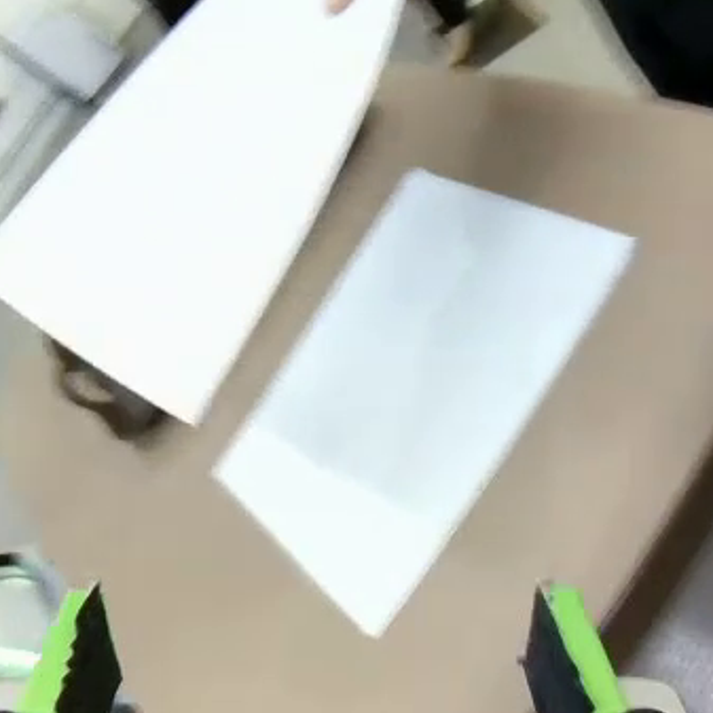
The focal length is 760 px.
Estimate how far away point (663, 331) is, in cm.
41.1
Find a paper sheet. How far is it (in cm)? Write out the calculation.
Position in the image: (400, 403)
Edges: (296, 560), (527, 205)
Size in pixels = sqrt((527 - 296)^2 + (560 - 205)^2) = 424 px
Actual size: about 29.6 cm
Distance = focal length * actual size / size in pixels = 760 * 29.6 / 424 = 53.1 cm
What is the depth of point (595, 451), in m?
0.41
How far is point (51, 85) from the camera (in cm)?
365.5
